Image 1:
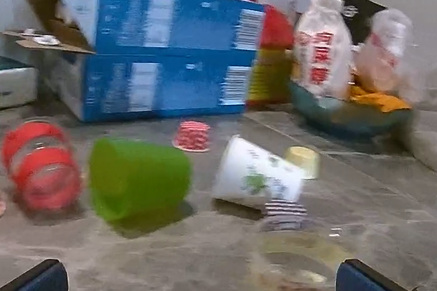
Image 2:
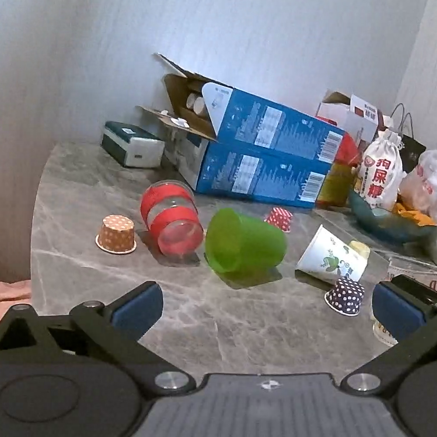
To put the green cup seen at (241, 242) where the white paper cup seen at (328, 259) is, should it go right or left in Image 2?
right
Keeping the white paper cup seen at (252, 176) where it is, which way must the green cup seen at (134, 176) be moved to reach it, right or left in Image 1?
right
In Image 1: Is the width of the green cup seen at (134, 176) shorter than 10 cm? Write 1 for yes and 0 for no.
1
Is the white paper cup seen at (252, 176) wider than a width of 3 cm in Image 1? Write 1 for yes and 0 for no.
1
